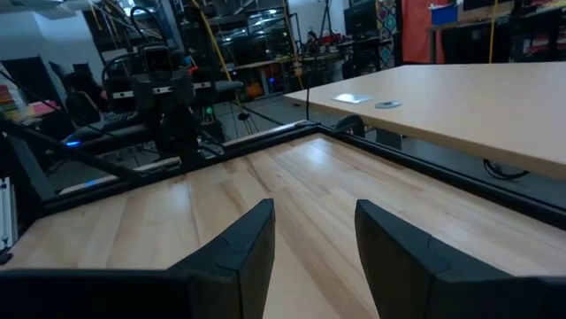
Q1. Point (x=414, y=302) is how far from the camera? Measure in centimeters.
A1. Around 6.6cm.

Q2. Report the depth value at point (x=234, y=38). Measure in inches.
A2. Around 173.6in.

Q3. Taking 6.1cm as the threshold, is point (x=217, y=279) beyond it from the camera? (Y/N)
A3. N.

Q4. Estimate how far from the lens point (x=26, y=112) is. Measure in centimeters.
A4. Around 223.0cm.

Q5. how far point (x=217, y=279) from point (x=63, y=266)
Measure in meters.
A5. Around 0.531m.

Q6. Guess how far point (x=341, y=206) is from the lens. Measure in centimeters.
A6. Around 45.3cm.

